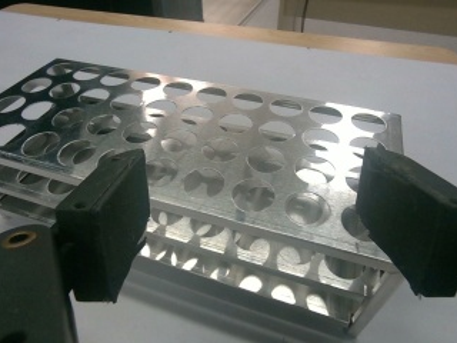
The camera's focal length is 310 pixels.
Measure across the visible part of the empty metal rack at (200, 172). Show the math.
True size: about 11.5 cm
Edge pixels: (157, 262), (190, 81)
Apparent size = sqrt((190 - 157)^2 + (262 - 81)^2) = 184 px
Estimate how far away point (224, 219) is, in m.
0.127
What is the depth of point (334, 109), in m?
0.179
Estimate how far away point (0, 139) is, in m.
0.171
